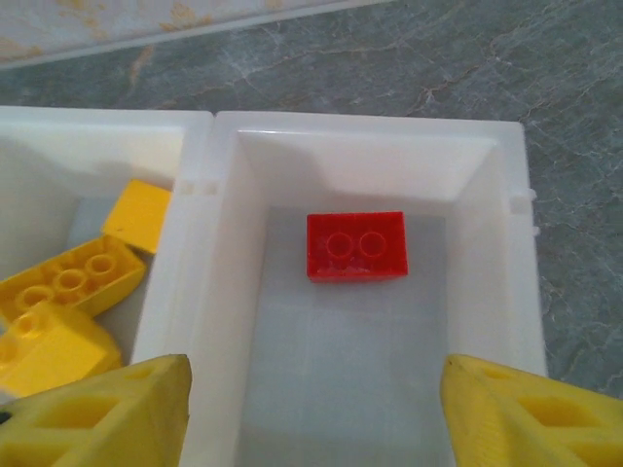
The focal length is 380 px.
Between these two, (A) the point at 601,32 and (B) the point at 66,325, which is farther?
(A) the point at 601,32

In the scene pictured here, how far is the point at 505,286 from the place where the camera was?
0.417ft

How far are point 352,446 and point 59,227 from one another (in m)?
0.20

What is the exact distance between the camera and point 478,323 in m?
0.15

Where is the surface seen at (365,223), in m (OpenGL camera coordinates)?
(0.025, 0.003, -0.189)

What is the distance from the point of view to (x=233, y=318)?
0.531 ft

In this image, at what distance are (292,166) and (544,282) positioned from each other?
14.5cm

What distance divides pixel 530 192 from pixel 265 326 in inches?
5.41

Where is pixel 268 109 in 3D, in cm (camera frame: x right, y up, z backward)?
(-3.1, 8.0, -25.0)

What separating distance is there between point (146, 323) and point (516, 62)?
0.868 ft

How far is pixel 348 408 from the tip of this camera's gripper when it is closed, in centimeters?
10.6

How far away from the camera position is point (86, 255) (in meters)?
0.20

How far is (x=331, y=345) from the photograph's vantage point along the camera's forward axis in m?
0.20

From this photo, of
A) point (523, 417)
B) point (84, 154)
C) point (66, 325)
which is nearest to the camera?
point (523, 417)

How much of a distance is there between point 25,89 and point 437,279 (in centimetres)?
31.2

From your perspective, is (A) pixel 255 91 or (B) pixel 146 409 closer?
(B) pixel 146 409

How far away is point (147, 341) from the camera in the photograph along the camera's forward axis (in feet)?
0.41

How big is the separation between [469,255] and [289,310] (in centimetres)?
9.4

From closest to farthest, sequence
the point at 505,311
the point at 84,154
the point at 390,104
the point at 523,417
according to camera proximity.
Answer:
the point at 523,417 → the point at 505,311 → the point at 84,154 → the point at 390,104

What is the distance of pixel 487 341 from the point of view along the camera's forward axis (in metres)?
0.14

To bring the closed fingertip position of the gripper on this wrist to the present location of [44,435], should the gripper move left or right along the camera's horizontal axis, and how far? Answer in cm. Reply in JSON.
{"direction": "left", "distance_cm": 4.2}

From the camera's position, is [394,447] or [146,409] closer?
[146,409]

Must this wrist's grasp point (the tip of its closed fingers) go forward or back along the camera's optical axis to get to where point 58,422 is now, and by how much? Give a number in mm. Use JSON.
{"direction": "back", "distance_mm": 26}

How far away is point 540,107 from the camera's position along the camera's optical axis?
0.23 metres

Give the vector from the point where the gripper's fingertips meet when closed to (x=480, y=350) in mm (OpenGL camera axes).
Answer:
(64, -12, -53)

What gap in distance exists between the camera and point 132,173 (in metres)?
0.20

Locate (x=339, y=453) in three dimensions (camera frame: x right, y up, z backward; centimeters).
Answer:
(1.1, -10.5, -17.8)
